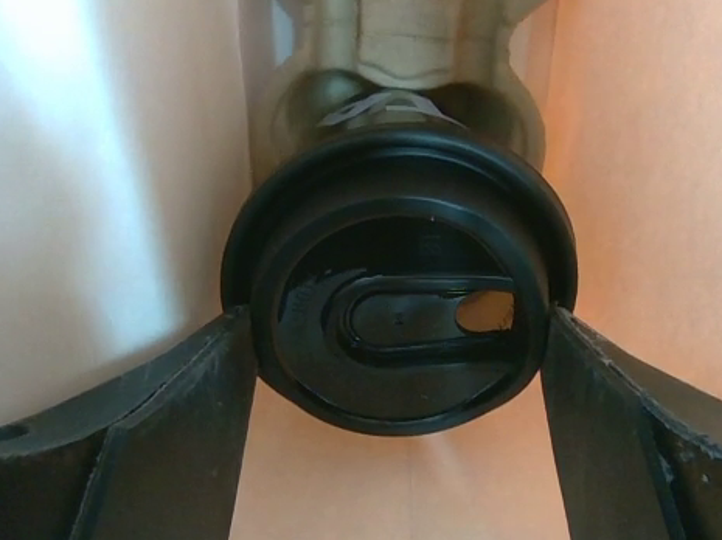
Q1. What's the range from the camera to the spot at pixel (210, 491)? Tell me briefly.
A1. 4.2 inches.

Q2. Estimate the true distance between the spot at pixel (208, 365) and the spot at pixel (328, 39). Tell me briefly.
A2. Looks like 3.5 inches.

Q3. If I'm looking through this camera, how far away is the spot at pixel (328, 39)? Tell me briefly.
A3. Approximately 6.0 inches.

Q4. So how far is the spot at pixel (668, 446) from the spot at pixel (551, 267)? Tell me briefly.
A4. Estimated: 2.8 inches.

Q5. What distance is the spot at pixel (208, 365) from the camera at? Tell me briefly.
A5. Looks like 4.2 inches.

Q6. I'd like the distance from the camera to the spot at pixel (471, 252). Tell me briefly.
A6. Depth: 5.2 inches.

